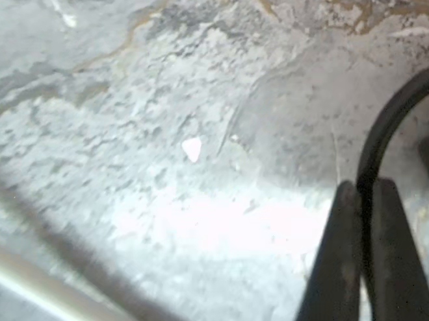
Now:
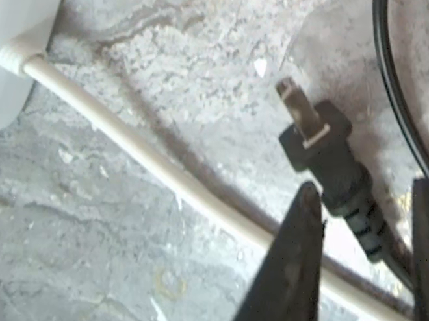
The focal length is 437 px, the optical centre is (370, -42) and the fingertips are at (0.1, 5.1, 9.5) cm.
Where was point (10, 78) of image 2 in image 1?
out of view
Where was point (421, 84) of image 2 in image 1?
[403, 163]
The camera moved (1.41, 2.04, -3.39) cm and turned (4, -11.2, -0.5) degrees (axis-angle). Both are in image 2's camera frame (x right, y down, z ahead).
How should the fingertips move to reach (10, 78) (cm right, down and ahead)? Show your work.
In image 1: out of view, so can't triangulate
Depth: about 16.7 cm
Right of the camera: about -13.7 cm
Down from the camera: about 4.3 cm
From the fingertips = (right, down, depth) - fingertips = (-13.7, 4.3, 16.7) - (0.1, 5.1, 9.5) = (-13.8, -0.8, 7.2) cm
Would closing now pinch that exact spot? no
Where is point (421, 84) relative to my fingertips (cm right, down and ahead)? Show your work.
In image 1: (403, 163)
Lens distortion: small
With the camera's turn undone = (403, 163) rotated by (-4, 11.2, 0.5) degrees = (492, 210)
Shift in y = 210 - 84 = 126 px
Pixels from centre = 210 - (-42) = 252 px
Depth = (focal length * move down - pixels from centre * move ahead) / shift = (437 * 2.04 - 252 * (-3.39)) / 126 = (891.48 - (-854.28)) / 126 = 1745.76 / 126 = 13.9 cm
Right of the camera: about 1.6 cm
Down from the camera: about 3.7 cm
From the fingertips = (right, down, depth) - fingertips = (1.6, 3.7, 13.9) - (0.1, 5.1, 9.5) = (1.5, -1.4, 4.4) cm
Would closing now pinch that exact spot? no
